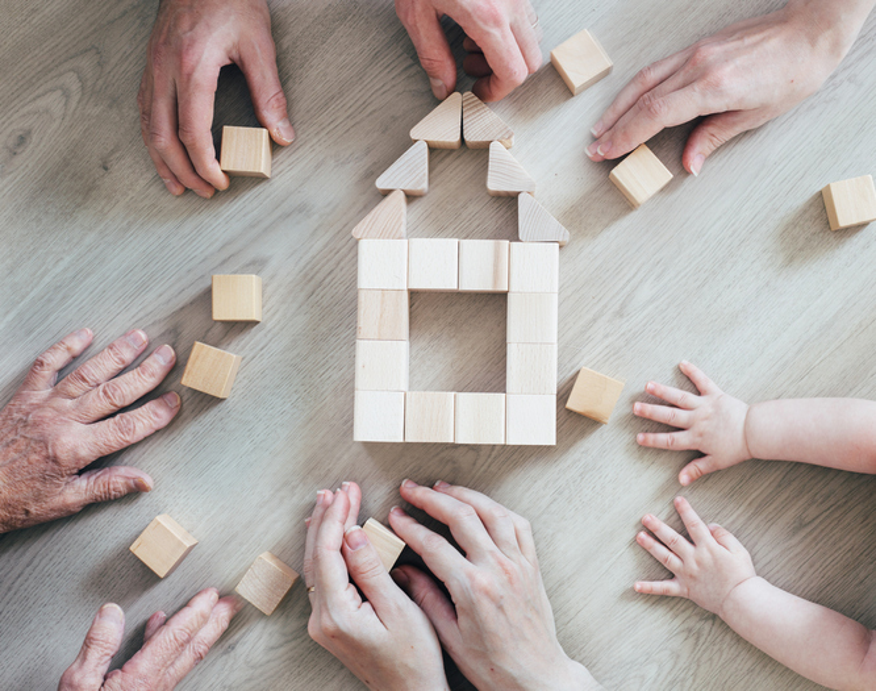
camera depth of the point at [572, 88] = 556 millimetres.
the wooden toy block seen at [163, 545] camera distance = 547 millimetres.
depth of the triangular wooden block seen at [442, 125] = 540 millimetres.
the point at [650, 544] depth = 549 millimetres.
